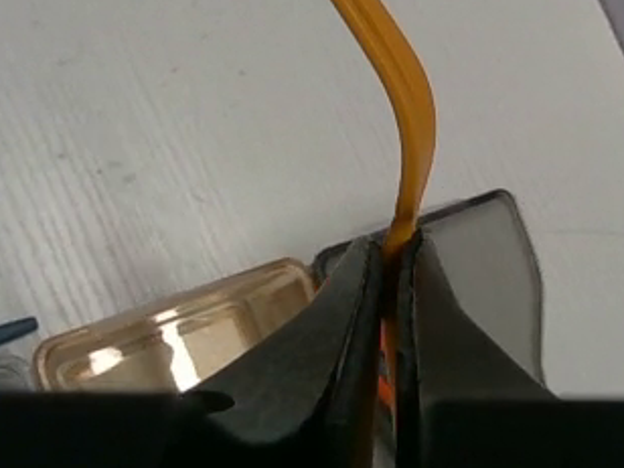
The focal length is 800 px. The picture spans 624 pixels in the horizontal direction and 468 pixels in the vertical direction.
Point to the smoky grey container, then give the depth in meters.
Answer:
[493,258], 0.290 meters

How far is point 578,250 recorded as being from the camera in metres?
0.36

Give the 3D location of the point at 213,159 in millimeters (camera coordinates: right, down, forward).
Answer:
(-37, -30, 316)

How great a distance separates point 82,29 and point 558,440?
0.31 m

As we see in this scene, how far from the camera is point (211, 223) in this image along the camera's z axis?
1.024ft

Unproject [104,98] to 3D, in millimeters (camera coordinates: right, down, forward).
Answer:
(-77, -51, 308)

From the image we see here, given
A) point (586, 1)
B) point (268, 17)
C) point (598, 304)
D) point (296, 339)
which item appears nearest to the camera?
point (296, 339)

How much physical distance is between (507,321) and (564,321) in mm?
69

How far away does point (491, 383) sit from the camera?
8.0 centimetres

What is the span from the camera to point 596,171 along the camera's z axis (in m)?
0.37

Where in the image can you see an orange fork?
(387,65)

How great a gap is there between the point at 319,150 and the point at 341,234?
0.04 metres

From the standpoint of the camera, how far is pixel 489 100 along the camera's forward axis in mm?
359

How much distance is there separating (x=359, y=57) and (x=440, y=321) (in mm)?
258

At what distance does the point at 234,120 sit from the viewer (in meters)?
0.32

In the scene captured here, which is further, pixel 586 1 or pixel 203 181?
pixel 586 1

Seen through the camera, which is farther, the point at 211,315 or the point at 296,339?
the point at 211,315

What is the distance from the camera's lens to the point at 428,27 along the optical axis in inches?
14.04

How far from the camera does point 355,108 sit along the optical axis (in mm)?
339
